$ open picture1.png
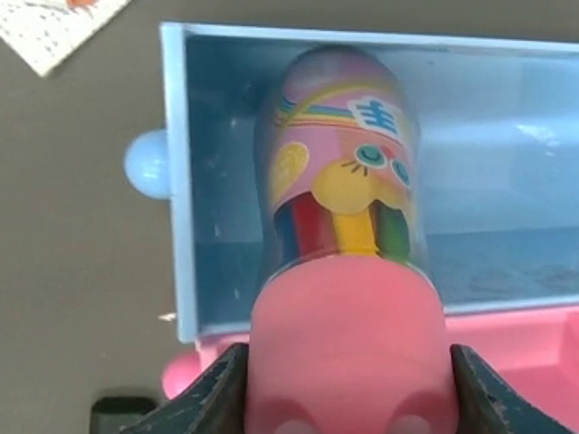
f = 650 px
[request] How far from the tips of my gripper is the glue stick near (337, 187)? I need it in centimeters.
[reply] 4.0cm.
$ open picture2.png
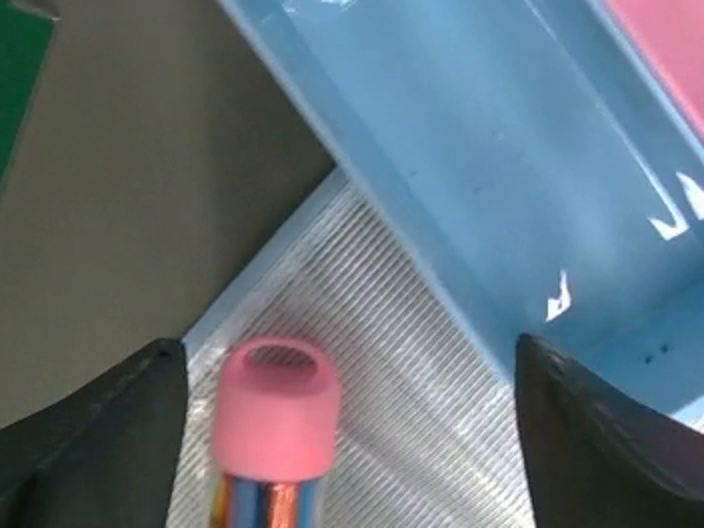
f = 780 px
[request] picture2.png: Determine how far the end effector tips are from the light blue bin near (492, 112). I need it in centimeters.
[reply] 13.9cm.
